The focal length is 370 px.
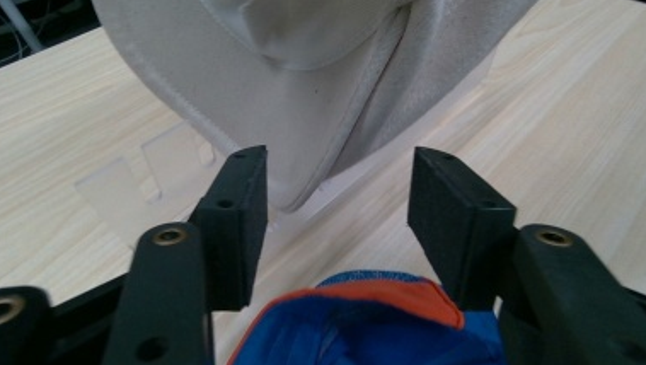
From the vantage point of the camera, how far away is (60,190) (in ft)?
0.85

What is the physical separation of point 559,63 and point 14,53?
1647 millimetres

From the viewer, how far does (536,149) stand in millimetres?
271

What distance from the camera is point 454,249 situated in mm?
85

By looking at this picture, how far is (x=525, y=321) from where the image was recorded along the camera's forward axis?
0.230 feet

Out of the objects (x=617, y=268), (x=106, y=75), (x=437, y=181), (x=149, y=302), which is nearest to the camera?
(x=149, y=302)

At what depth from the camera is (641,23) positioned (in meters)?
0.37

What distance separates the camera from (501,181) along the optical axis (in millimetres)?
253

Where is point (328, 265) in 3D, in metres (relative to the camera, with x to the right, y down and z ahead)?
(0.003, 0.049, 0.220)

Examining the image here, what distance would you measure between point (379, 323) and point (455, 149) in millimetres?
151

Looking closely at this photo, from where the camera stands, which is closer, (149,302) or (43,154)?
(149,302)

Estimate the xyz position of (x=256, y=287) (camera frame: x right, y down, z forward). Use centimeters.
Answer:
(-3.8, 6.0, 21.2)

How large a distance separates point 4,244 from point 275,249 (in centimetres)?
17.6

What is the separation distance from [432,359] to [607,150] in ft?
0.69

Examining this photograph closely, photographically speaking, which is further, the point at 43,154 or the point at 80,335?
the point at 43,154

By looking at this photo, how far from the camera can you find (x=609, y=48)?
344 mm

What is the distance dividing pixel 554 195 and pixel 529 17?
0.23 metres

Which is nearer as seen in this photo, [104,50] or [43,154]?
[43,154]

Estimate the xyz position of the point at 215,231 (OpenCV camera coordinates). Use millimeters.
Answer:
(-23, 10, 79)

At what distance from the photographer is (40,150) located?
0.923 feet

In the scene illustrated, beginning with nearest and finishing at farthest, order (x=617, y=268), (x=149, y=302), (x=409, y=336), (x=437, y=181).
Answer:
(x=149, y=302) < (x=437, y=181) < (x=409, y=336) < (x=617, y=268)

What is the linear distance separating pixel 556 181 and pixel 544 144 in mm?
36

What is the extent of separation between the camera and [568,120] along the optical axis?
0.29 metres
